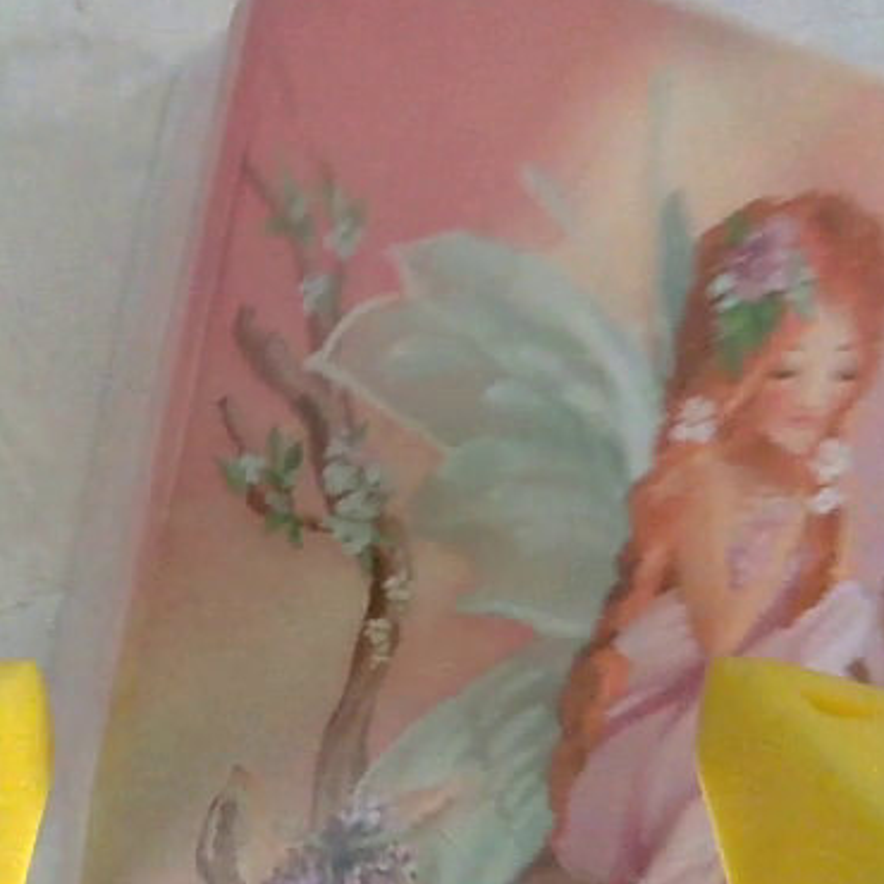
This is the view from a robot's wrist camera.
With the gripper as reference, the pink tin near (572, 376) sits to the right.
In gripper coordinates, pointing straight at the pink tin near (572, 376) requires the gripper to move up.
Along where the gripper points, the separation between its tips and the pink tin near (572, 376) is 25 millimeters.
